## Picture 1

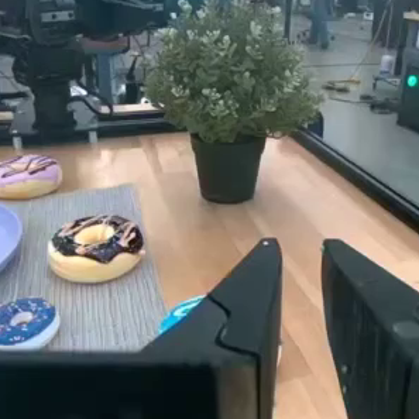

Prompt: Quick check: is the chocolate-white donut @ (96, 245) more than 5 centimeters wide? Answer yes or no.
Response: Yes.

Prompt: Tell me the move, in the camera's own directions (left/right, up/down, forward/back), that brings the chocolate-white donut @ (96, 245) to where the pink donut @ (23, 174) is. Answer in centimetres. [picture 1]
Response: 13.2 left, then 6.8 up, then 13.6 forward

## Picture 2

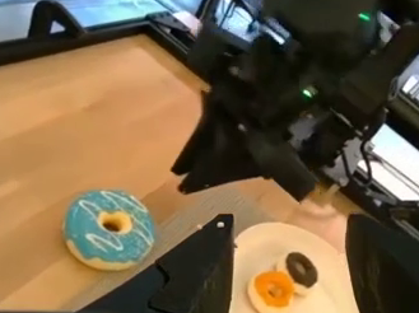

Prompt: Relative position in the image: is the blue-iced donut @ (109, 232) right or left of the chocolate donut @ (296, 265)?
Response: left

